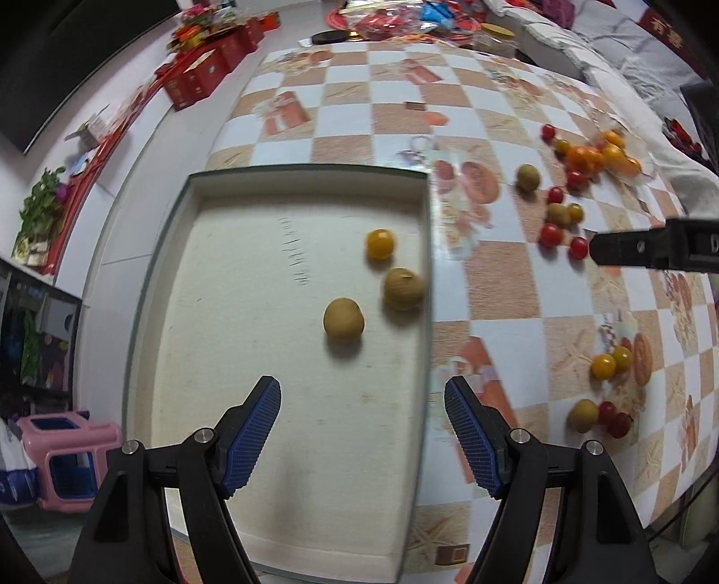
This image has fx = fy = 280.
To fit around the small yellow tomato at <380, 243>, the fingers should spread 1.9 centimetres.
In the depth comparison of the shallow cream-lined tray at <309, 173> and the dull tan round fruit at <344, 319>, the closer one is the dull tan round fruit.
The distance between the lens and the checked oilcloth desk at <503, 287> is 19.4 centimetres.
